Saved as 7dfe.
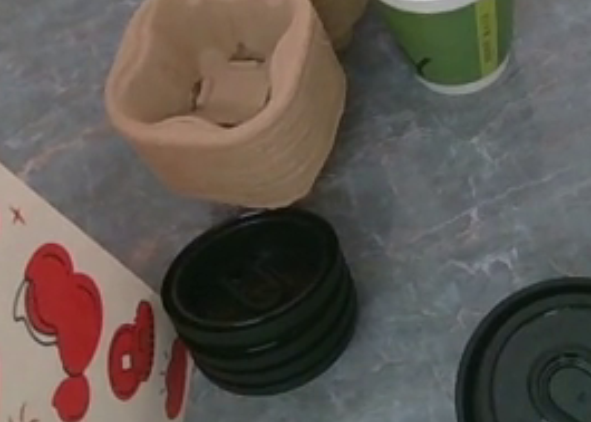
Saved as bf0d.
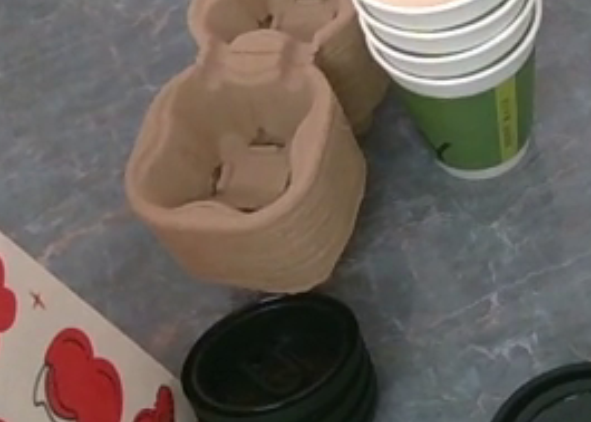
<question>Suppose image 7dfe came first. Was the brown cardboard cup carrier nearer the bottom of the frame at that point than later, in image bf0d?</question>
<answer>No.</answer>
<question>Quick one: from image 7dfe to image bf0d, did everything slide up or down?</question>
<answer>Down.</answer>
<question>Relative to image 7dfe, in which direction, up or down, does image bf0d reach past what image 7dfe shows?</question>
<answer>Up.</answer>
